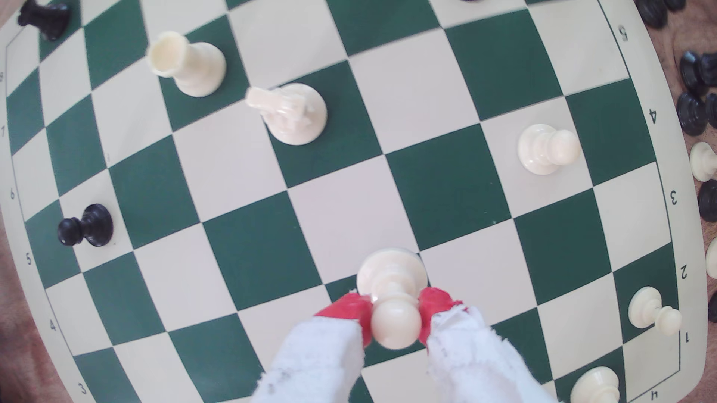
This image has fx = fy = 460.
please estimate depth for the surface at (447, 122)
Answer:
Roughly 16.2 centimeters from the viewpoint.
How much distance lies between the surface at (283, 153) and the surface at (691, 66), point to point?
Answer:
About 18.7 centimeters apart.
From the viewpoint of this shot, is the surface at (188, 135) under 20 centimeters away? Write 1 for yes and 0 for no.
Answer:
1
